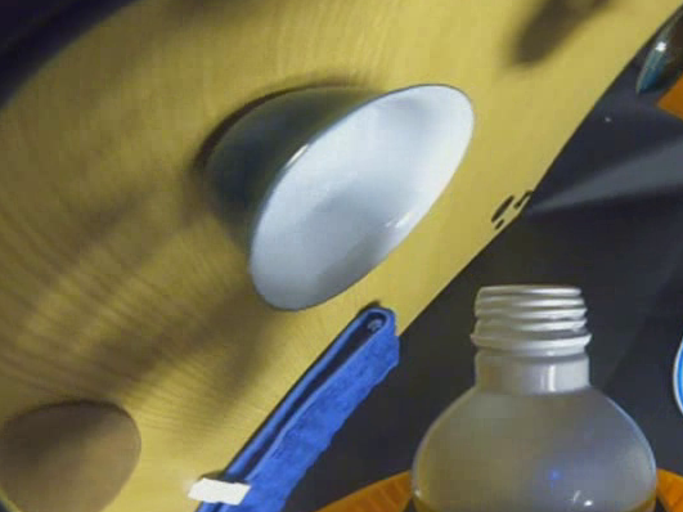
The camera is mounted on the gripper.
estimated depth of pixel <522, 301>: 8.1 cm.
camera-to-pixel <587, 288> distance: 47.1 cm.
pixel <558, 384> z distance from camera: 7.4 cm.
depth to pixel <603, 471>: 5.9 cm.
farther from viewpoint pixel <648, 412> vs pixel <596, 182>: Pixel <596, 182>.
est. distance pixel <558, 384> to pixel <587, 288>: 48.5 cm.
